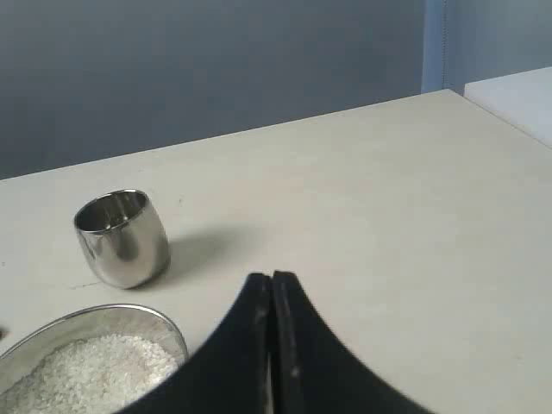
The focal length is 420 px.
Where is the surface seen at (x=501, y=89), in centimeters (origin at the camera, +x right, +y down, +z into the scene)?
(34.9, -15.4, 66.1)

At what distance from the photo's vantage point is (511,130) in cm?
55.1

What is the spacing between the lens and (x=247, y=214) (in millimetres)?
485

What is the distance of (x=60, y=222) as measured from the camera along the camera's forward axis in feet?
1.746

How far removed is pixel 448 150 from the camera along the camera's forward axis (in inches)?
21.04

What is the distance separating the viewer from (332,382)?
0.067m

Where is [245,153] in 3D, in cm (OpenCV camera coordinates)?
(-4.3, -5.1, 61.7)

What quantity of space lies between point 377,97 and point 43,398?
0.831 m

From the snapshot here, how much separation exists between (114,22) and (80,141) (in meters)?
0.242

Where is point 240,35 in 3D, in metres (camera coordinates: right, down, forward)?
(-0.065, -0.288, 0.802)

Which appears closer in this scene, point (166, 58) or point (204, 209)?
point (204, 209)

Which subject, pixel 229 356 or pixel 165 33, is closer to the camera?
pixel 229 356

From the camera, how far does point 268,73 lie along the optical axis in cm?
85.2

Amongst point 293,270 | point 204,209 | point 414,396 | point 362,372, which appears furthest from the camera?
point 204,209

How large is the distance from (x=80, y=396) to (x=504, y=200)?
0.409 metres

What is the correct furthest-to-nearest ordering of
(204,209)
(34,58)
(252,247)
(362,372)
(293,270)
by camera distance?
(34,58) > (204,209) > (252,247) > (293,270) > (362,372)

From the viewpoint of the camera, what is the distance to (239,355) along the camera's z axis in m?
0.075

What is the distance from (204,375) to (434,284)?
32.5 cm

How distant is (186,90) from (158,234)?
0.492 m

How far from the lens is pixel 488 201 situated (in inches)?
17.18

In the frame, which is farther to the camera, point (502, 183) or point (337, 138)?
point (337, 138)

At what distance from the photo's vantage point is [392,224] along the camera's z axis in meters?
0.429

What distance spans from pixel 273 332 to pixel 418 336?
10.27 inches
